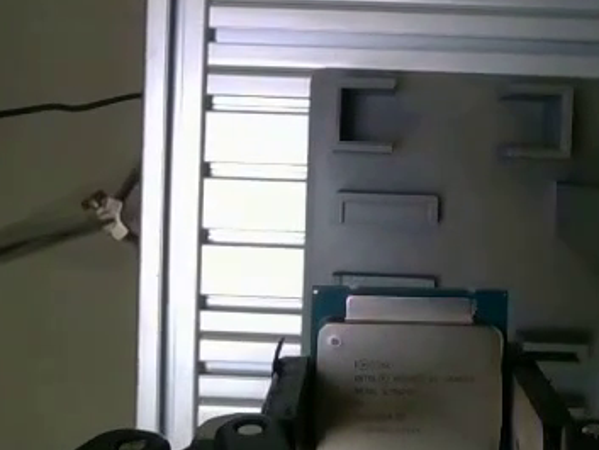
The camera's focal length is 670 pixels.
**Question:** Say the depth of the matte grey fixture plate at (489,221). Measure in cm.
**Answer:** Depth: 38.2 centimeters.

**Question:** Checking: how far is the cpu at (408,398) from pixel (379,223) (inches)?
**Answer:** Looks like 9.0 inches.

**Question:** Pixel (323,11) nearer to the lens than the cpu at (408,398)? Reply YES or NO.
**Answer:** NO

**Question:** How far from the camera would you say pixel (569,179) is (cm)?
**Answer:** Around 37.5 centimeters.

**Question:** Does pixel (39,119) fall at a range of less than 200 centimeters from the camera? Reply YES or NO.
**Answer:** YES

